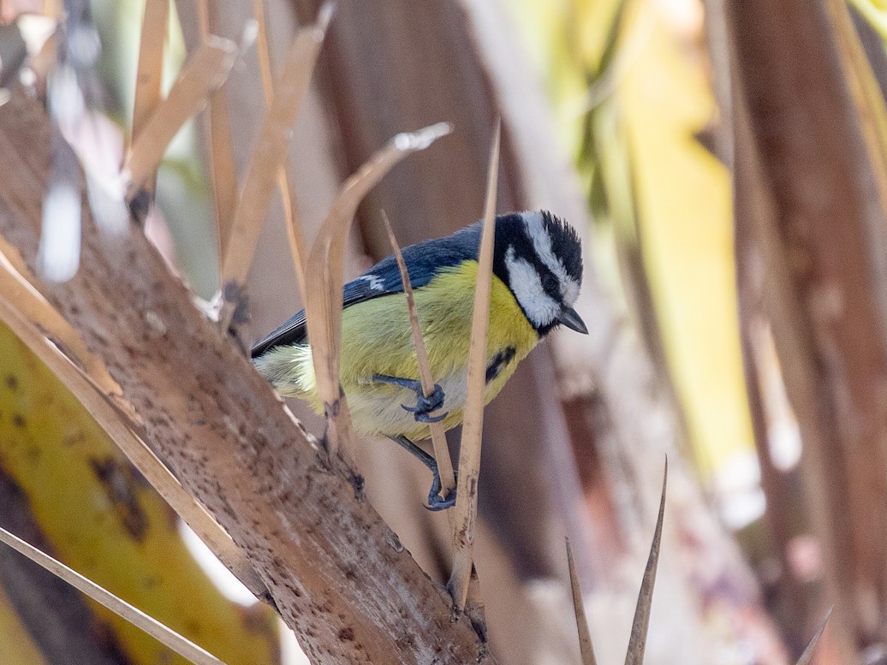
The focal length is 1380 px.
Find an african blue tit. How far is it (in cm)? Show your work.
Pixel: (443, 328)
Edges: (288, 395), (579, 247)
Apparent span = √((579 - 288)² + (395 - 247)²) = 326 px
Physical span ≈ 8.0 cm
Depth = focal length × physical span / apparent span = 1380 × 8.0 / 326 = 33.9 cm
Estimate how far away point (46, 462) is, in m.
0.284
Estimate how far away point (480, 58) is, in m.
0.387
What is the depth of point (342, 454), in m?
0.217
